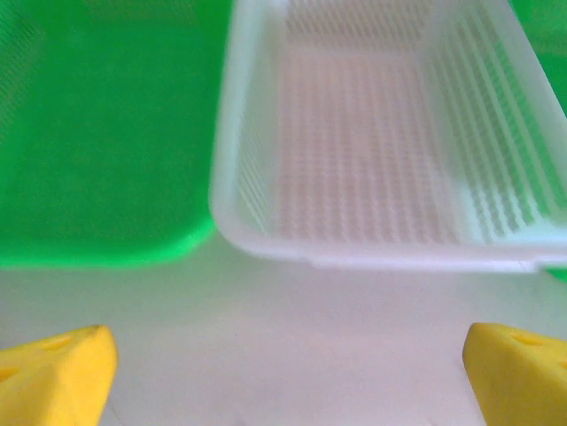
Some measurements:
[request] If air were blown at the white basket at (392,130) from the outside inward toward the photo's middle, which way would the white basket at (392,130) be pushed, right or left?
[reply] Left.
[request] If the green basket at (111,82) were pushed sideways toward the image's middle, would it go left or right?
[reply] Right.
